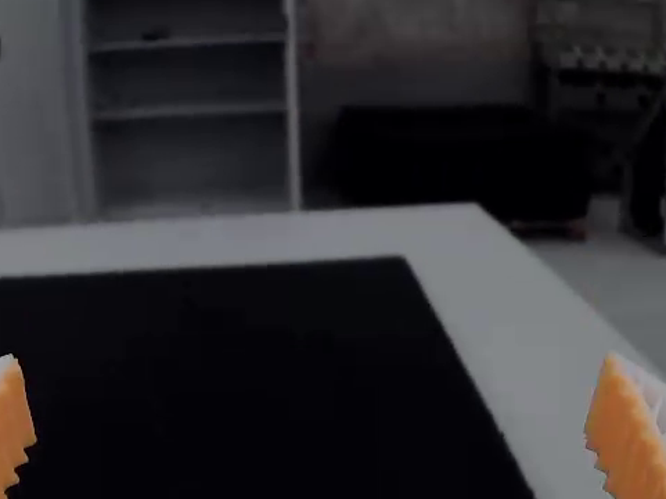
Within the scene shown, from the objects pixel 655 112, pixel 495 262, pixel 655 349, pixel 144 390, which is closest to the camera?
pixel 144 390

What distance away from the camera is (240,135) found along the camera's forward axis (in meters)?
3.782

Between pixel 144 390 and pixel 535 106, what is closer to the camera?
pixel 144 390

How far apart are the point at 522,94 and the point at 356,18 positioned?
0.998 meters

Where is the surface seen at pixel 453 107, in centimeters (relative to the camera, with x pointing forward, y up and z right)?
(395.4, 74.9, 64.0)

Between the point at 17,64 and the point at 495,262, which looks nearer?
the point at 495,262

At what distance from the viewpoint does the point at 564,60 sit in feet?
12.380

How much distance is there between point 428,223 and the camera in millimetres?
1092

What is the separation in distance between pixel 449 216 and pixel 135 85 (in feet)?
9.485

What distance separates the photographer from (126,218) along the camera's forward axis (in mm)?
3633

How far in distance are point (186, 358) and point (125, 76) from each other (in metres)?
3.252

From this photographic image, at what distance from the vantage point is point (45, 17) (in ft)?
10.565

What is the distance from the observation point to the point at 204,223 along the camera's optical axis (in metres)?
1.115

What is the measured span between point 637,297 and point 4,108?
9.574 ft

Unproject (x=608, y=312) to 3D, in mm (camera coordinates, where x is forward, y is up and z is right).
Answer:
(2454, -212, 944)

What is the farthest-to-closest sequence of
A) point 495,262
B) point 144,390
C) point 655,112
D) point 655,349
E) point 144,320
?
point 655,112, point 655,349, point 495,262, point 144,320, point 144,390

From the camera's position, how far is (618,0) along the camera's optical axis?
3862 millimetres

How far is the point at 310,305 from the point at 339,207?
3.113 meters

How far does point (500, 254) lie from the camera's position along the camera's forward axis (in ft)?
3.116

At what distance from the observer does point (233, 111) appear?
3626 millimetres

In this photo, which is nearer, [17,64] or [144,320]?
[144,320]

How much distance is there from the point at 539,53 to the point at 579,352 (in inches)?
139.17

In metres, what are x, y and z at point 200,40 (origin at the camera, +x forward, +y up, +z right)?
(3.539, 1.007, -0.633)
